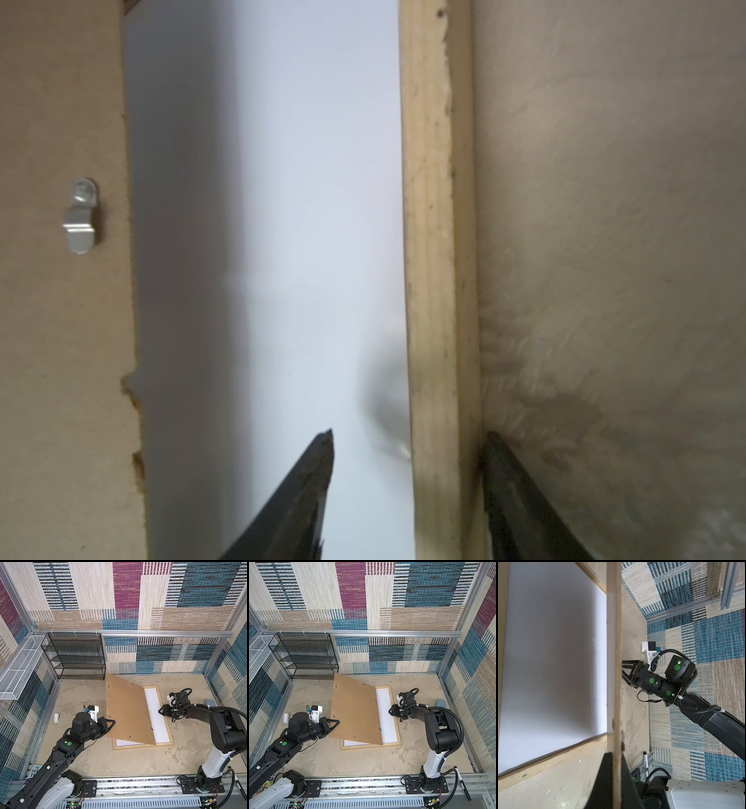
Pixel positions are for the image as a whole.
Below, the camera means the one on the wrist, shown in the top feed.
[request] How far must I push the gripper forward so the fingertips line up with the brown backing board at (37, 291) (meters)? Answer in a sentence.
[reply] To be level with the brown backing board at (37, 291), the gripper must still advance 0.019 m.
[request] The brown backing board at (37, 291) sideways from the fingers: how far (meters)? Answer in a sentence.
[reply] To line the gripper up with the brown backing board at (37, 291), it needs to move 0.106 m to the left.
